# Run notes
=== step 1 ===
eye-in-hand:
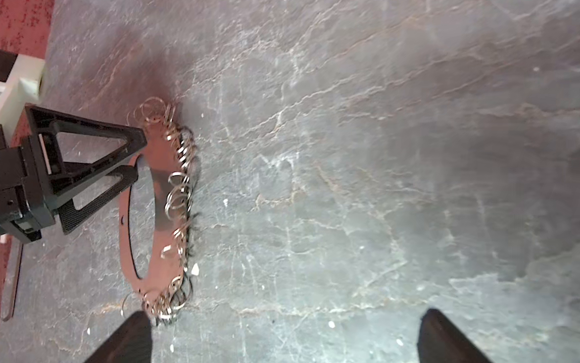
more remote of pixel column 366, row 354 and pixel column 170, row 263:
pixel column 170, row 263
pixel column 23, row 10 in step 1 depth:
62.4cm
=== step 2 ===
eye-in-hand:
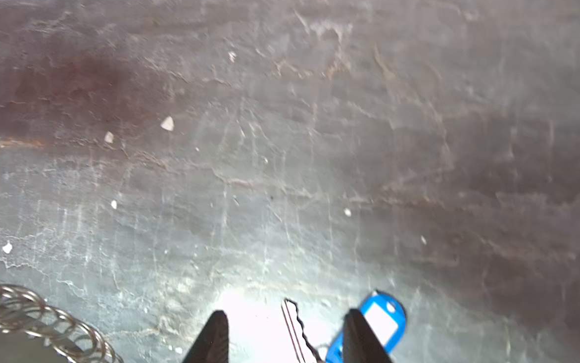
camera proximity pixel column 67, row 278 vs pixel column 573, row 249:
pixel column 573, row 249
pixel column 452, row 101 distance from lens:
16.8cm
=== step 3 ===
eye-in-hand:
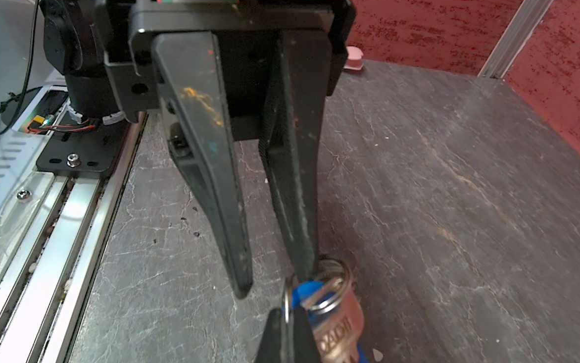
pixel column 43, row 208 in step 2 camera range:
24.1cm
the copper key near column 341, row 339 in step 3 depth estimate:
10.9cm
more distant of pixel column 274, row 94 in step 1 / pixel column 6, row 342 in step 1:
pixel column 6, row 342 in step 1
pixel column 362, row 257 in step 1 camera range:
19.1cm
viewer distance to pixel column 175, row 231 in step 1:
29.7cm
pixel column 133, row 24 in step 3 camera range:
10.6cm
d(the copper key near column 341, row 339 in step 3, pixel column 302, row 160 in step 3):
5.3cm
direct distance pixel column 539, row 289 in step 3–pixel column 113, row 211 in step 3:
44.9cm
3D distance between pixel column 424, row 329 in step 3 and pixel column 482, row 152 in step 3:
32.4cm
